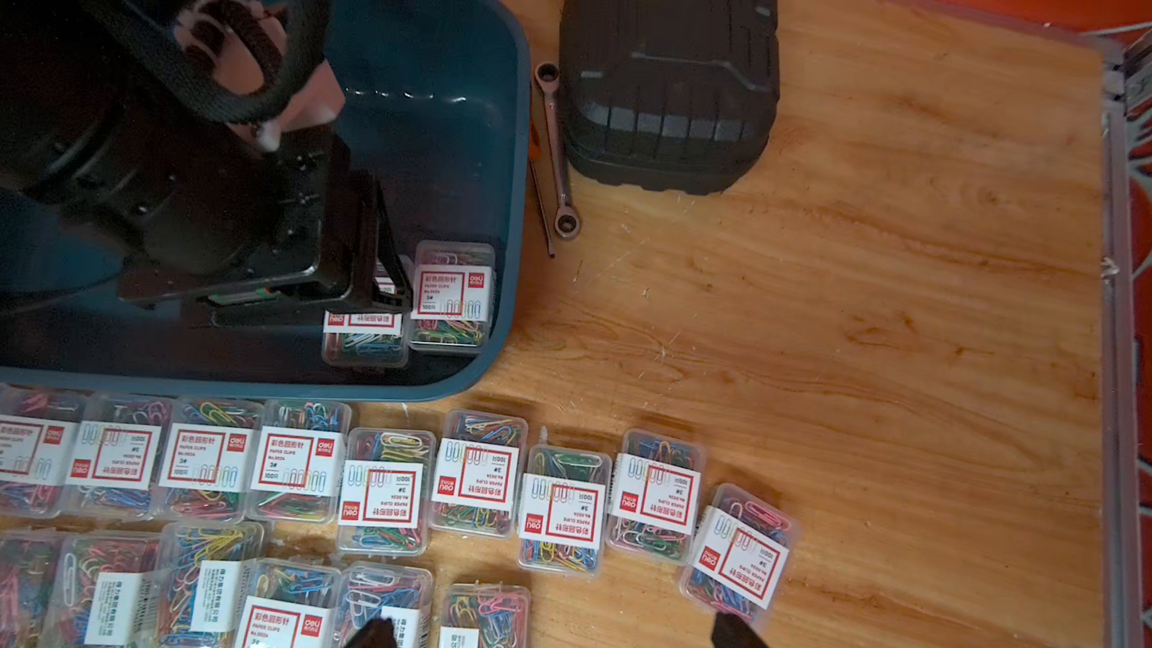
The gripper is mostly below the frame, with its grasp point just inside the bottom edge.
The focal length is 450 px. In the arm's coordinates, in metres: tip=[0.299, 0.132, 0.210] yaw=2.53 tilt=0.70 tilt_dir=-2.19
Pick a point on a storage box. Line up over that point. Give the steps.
Storage box: pixel (428, 101)
Going straight down, the gripper lands at: (553, 554)
Gap right in the image ≈ -0.100 m
Gap up in the image ≈ 0.307 m
Image right, in the arm's axes = (cos(yaw), sin(yaw)) = (cos(2.53), sin(2.53)) = (-0.819, 0.574)
Image up, in the arm's axes = (-sin(yaw), cos(yaw)) = (-0.574, -0.819)
Move = gap right × image right + gap up × image up = -0.100 × (-0.819, 0.574) + 0.307 × (-0.574, -0.819) = (-0.094, -0.309) m
Target = tip + move = (0.299, 0.132) + (-0.094, -0.309) = (0.205, -0.177) m
Length of the move = √((-0.094)² + (-0.309)²) = 0.323 m
Already lined up (within 0.02 m)? 0.323 ≥ 0.02, so no
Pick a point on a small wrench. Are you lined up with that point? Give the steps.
Small wrench: pixel (556, 146)
Going straight down, the gripper lands at: (553, 554)
Gap right in the image ≈ -0.002 m
Gap up in the image ≈ 0.272 m
Image right, in the arm's axes = (cos(yaw), sin(yaw)) = (cos(2.53), sin(2.53)) = (-0.819, 0.574)
Image up, in the arm's axes = (-sin(yaw), cos(yaw)) = (-0.574, -0.819)
Move = gap right × image right + gap up × image up = -0.002 × (-0.819, 0.574) + 0.272 × (-0.574, -0.819) = (-0.154, -0.224) m
Target = tip + move = (0.299, 0.132) + (-0.154, -0.224) = (0.145, -0.092) m
Length of the move = √((-0.154)² + (-0.224)²) = 0.272 m
Lined up (within 0.02 m)? 0.272 ≥ 0.02, so no
